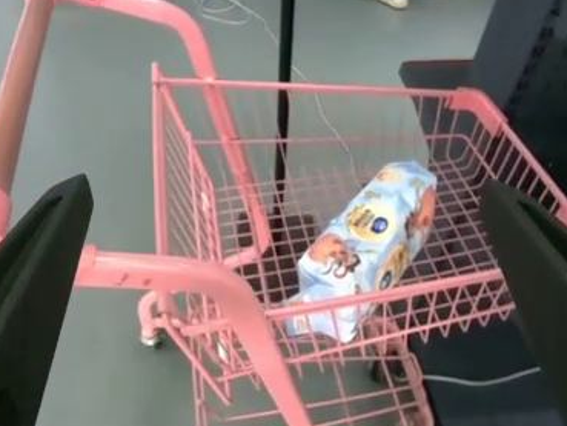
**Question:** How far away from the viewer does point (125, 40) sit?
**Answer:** Maybe 80.0in.

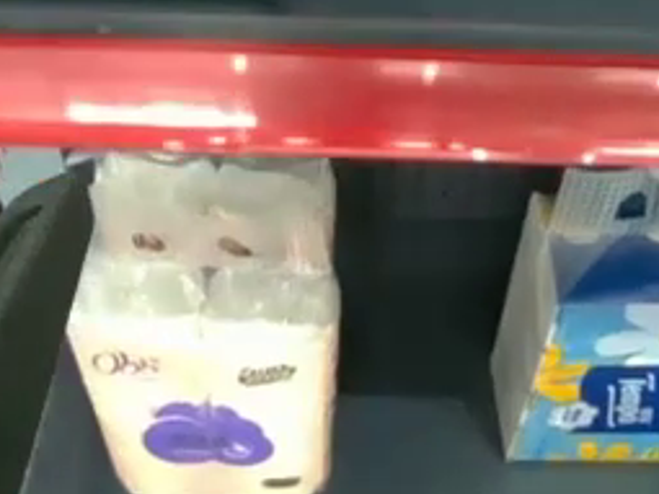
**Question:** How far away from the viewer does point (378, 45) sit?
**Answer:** Maybe 11.7in.

